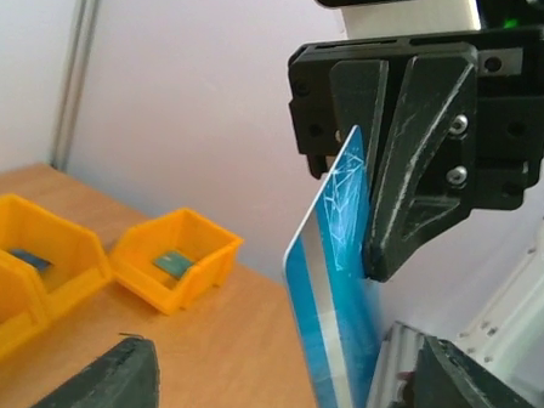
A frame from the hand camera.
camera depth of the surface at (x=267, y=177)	83.4 cm
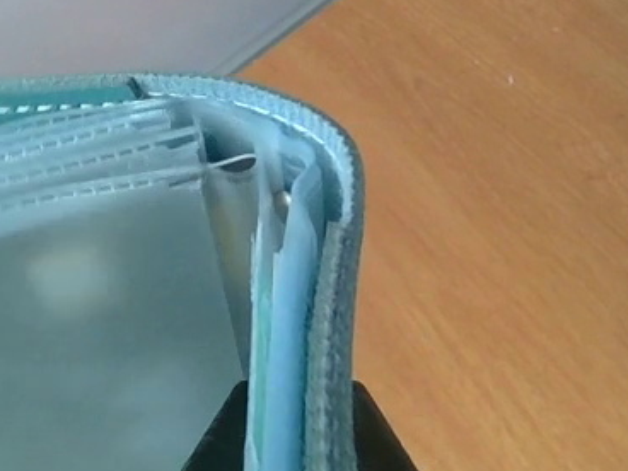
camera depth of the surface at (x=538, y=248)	48.7 cm
